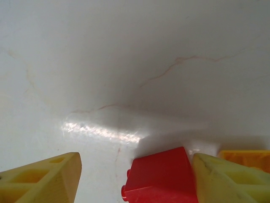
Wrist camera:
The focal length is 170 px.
I'm aiming for the red brick at (x=162, y=177): left or right from here? Right.
The red brick at (x=162, y=177): how far above or below the gripper axis, as the wrist camera sees it? [metres] 0.011 m down.
